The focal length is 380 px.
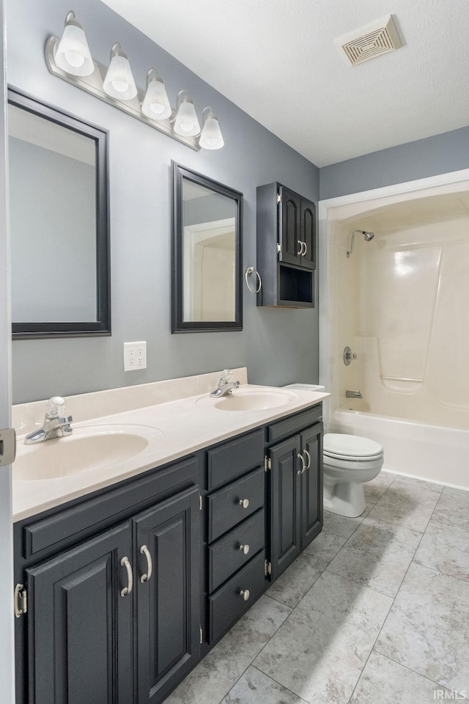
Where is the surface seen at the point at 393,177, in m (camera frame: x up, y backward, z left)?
(1.29, -2.85, -1.18)

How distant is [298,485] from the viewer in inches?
71.2

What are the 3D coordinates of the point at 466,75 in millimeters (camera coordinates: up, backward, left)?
(1454, -2023, -1223)

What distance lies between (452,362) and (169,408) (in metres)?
2.84

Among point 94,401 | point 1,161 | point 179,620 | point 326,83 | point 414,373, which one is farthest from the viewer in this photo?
point 414,373

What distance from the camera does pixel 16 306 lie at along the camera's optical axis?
1278 mm

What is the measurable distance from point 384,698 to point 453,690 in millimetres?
235

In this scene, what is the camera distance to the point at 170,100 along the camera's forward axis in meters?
1.85

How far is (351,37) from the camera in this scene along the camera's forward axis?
1.75 m

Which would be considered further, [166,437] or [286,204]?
[286,204]

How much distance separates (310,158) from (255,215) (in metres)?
1.00

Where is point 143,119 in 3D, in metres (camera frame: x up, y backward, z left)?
(1.01, -1.66, 0.39)

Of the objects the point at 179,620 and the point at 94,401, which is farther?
the point at 94,401

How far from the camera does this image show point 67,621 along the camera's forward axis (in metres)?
0.85

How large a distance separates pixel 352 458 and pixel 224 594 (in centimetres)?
112

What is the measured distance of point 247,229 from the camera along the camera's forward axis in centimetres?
236

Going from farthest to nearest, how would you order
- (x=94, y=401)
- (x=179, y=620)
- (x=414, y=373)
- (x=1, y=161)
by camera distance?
(x=414, y=373) → (x=94, y=401) → (x=179, y=620) → (x=1, y=161)

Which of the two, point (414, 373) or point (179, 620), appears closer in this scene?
point (179, 620)

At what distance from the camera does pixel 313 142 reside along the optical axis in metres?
2.76

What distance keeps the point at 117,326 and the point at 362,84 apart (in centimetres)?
187

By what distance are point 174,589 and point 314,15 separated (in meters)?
2.23

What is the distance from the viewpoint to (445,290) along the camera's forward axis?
345 centimetres

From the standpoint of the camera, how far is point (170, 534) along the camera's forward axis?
1104 millimetres
